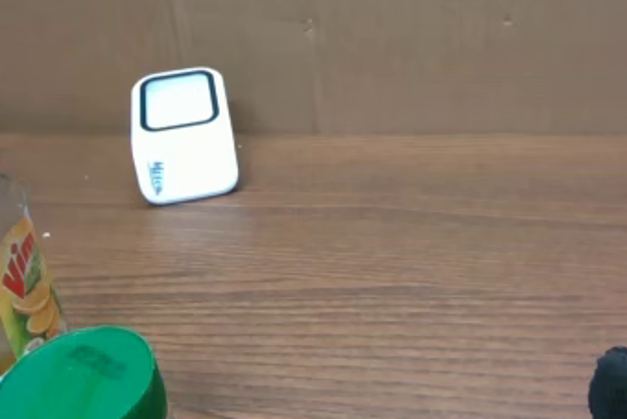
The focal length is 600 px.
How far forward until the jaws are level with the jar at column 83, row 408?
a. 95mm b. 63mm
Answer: a
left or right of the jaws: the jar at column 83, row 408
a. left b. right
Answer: a
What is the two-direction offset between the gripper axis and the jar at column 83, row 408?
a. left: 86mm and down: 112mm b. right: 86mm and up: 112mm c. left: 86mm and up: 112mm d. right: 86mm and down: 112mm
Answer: a
